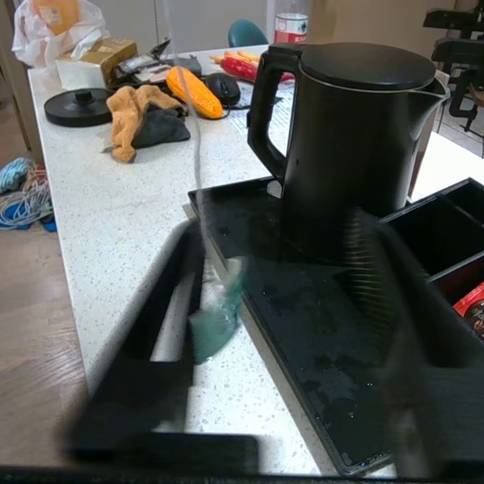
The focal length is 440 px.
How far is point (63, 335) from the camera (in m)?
1.548
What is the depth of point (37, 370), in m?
1.443
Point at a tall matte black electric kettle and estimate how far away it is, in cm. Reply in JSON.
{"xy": [369, 95], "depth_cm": 37.2}
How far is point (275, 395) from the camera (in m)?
0.360
